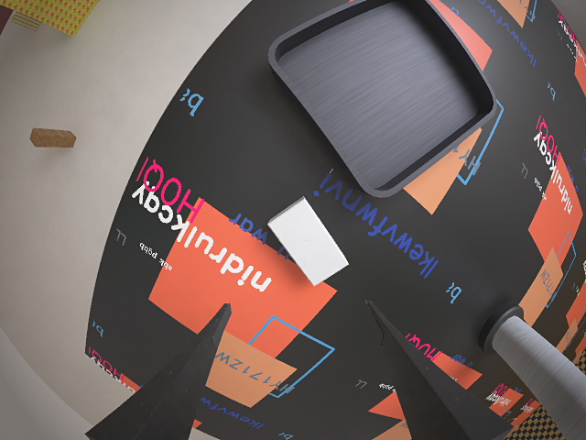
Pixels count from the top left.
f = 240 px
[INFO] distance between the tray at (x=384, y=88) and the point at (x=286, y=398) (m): 0.400
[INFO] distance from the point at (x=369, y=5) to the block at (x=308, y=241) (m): 0.246
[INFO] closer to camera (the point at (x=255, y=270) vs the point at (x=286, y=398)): point at (x=255, y=270)
